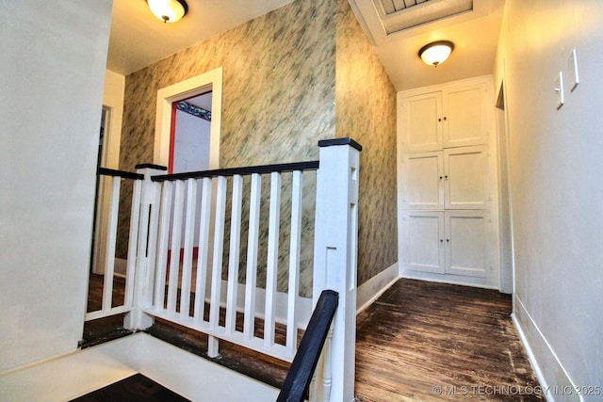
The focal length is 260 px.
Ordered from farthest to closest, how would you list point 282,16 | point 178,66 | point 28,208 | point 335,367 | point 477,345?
1. point 178,66
2. point 282,16
3. point 477,345
4. point 28,208
5. point 335,367

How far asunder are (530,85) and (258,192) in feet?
5.33

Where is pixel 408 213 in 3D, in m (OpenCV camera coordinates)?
(1.42, 0.16, 3.46)

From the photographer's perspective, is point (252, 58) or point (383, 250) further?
point (383, 250)

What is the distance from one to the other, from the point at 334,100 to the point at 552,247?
4.97 feet

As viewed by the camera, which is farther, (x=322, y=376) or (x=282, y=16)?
(x=282, y=16)

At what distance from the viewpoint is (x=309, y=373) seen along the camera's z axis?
0.81 meters

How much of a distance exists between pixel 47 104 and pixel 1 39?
0.29 metres

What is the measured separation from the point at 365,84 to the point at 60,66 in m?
2.24

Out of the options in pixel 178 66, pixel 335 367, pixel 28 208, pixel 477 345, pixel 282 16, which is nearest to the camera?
pixel 335 367

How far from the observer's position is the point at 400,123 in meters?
3.57

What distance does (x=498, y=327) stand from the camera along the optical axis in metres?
1.87

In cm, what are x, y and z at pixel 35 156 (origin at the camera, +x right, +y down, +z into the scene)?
(-127, -21, 125)

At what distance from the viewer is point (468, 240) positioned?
10.1 ft

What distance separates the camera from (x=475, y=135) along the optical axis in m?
3.12

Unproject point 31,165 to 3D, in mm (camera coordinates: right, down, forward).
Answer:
(-1282, -170, 1238)

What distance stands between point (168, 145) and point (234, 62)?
1237 mm

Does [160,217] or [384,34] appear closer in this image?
[160,217]

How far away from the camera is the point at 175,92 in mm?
2873

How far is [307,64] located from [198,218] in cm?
303

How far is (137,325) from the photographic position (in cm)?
168

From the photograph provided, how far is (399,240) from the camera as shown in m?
3.49

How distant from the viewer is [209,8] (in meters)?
2.28
